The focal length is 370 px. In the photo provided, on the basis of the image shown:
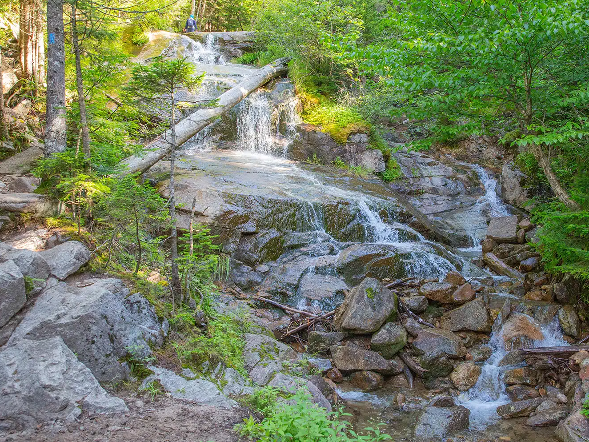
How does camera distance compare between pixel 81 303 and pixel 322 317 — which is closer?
pixel 81 303

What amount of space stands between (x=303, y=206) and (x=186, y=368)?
625 centimetres

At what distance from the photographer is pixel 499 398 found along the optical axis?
18.6ft

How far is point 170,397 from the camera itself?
144 inches

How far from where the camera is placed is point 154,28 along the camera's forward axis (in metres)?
20.5

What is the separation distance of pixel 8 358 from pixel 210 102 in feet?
12.2

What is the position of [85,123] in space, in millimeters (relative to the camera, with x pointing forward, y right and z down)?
(5355, -2993, -1393)

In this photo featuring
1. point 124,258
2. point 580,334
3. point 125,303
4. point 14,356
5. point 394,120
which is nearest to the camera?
point 14,356

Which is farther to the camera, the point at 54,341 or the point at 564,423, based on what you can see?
the point at 564,423

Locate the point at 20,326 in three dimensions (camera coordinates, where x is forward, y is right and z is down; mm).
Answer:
(3520, -2568, 991)

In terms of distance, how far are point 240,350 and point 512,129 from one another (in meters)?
13.0

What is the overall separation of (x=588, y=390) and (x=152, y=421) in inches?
221

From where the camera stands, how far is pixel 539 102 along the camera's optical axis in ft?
21.9

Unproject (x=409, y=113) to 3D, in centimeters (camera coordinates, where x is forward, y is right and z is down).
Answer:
(723, 228, -213)

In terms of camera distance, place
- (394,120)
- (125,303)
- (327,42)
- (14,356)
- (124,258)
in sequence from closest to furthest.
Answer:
(14,356)
(125,303)
(124,258)
(327,42)
(394,120)

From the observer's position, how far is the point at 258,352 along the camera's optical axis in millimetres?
5346

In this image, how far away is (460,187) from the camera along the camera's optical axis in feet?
49.0

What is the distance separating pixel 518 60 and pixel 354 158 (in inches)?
348

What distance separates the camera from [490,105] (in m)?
7.34

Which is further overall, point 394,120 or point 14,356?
point 394,120

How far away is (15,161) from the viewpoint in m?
7.59

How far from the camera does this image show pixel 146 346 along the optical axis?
4.10 metres

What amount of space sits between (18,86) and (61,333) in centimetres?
812
